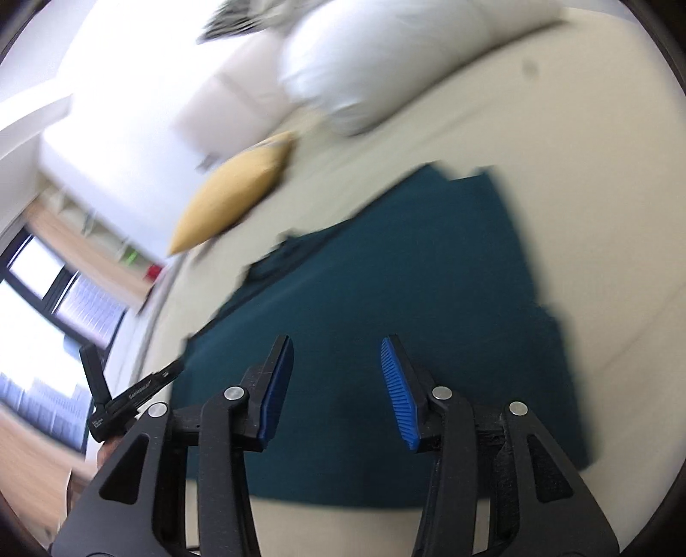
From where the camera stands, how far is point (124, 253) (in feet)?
7.207

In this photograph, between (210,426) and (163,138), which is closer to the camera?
(210,426)

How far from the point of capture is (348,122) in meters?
0.388

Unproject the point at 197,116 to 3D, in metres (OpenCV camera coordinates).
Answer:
(-1.033, -1.200, 1.501)

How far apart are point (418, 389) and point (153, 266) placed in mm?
2974

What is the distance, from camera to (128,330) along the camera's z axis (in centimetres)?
210.9

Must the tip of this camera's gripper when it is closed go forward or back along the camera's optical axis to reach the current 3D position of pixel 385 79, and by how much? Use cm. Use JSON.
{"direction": "forward", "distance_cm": 19.7}

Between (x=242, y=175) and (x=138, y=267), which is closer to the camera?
(x=242, y=175)

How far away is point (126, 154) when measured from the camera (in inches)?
63.77

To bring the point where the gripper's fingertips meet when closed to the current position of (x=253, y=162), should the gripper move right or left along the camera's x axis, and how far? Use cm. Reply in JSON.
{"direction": "left", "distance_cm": 23.8}

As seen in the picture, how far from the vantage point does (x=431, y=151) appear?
291mm

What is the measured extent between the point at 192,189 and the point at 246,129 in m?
0.782

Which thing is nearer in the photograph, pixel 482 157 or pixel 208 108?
pixel 482 157

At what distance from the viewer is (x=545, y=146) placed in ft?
0.584

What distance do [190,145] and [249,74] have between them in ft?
2.441

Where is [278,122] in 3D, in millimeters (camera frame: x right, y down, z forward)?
(-397, -1073, 1576)

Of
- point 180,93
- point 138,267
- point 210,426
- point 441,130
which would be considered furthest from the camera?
point 138,267

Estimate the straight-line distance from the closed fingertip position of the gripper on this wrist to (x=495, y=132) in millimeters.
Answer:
299

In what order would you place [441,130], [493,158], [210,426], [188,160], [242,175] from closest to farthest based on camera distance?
[210,426]
[493,158]
[441,130]
[242,175]
[188,160]

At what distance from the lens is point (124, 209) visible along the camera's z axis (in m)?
1.702

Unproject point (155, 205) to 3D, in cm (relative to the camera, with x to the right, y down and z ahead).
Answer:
(-161.5, -65.1, 191.3)

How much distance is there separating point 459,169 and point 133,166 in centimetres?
259.9

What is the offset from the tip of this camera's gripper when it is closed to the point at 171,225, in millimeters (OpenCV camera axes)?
(-1470, -504, 1876)

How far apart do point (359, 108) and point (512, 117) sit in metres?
0.241

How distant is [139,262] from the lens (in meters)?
2.314

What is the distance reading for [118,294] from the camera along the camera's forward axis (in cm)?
206.4

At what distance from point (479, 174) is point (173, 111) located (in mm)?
2301
